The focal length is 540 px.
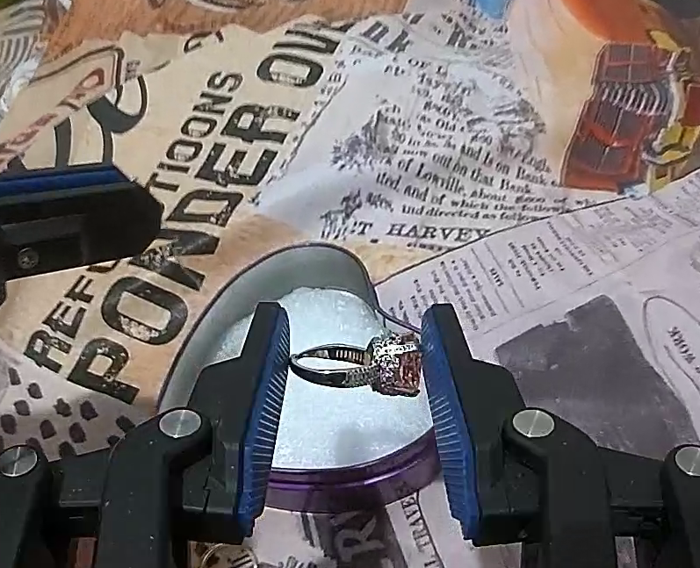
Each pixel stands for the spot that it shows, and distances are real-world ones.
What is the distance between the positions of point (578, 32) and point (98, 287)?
0.455m

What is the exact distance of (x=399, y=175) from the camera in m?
0.271

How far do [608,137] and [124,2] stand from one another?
1.647 feet

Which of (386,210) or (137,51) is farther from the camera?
(137,51)

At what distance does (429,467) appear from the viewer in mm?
172

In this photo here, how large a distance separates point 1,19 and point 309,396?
1161 millimetres

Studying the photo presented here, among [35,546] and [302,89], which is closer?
[35,546]

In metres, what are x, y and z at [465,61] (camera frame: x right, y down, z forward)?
(0.079, -0.148, 0.336)

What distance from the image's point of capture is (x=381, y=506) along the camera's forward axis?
0.178 metres

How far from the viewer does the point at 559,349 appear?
20.3cm

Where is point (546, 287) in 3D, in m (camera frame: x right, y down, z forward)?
(0.084, 0.003, 0.223)

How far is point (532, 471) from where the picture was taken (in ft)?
0.255

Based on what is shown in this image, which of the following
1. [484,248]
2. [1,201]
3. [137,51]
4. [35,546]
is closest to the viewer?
[35,546]

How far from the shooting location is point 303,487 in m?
0.164

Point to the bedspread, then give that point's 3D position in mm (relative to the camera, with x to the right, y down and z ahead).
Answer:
(671,310), at (135, 16, 201)

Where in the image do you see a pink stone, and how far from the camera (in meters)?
(400, 367), 0.125 meters

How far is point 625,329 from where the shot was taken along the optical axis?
0.659ft

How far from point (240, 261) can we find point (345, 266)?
0.064 metres

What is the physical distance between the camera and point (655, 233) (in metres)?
0.235
